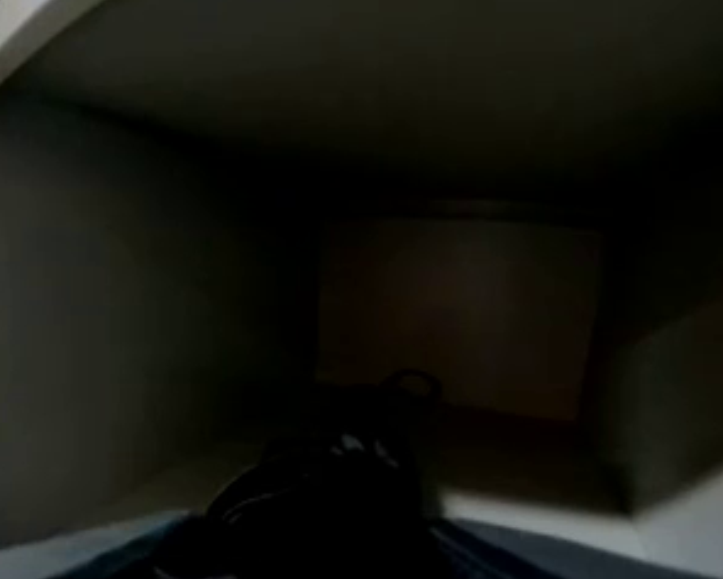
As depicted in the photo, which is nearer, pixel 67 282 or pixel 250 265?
pixel 67 282

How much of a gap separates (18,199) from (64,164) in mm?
28

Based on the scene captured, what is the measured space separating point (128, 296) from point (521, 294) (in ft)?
1.12

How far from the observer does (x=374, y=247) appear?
1.332 feet

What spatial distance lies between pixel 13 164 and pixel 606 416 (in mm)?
406

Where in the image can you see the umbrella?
(335, 497)

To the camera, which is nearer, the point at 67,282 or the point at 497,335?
the point at 67,282

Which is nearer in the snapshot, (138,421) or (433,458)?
(138,421)

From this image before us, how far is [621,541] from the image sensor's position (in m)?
0.16

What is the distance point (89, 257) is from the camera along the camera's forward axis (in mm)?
149

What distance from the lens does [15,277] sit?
0.371 feet

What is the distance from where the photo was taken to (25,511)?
0.350ft

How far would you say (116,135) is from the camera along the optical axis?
15.8cm

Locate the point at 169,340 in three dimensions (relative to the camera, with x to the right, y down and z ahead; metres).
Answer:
(-0.117, 0.030, 0.204)

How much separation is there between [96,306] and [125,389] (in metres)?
0.05

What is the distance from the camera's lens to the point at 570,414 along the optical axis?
345 millimetres

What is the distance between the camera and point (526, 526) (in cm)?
18.3

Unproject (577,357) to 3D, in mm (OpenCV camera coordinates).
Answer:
(217, 63, 345)
